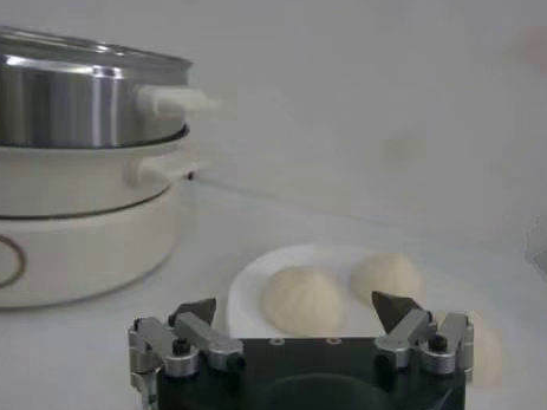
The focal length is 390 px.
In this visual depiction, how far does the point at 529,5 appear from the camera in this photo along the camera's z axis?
1.856ft

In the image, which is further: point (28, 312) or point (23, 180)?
point (28, 312)

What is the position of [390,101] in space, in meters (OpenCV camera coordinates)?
(0.192, -0.170, 0.639)

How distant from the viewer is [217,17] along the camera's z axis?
644mm

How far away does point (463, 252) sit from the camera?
654mm

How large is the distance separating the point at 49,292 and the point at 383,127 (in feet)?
1.749

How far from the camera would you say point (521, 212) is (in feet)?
2.130

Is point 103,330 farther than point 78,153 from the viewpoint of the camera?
Yes

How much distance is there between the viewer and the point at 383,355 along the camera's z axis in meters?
0.149

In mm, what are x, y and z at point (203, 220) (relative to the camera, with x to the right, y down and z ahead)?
(-102, 23, 580)

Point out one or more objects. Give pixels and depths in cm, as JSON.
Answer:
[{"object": "plate", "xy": [253, 284], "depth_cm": 40.0}, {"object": "steamed baozi", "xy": [303, 299], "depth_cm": 35.8}]

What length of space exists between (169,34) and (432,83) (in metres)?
0.440

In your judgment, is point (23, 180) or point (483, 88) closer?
point (23, 180)

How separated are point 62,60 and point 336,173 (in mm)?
490

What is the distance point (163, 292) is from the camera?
0.401 m

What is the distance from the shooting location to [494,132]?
0.623 m

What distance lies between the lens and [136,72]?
31.8 cm

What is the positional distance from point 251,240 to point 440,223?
350 mm
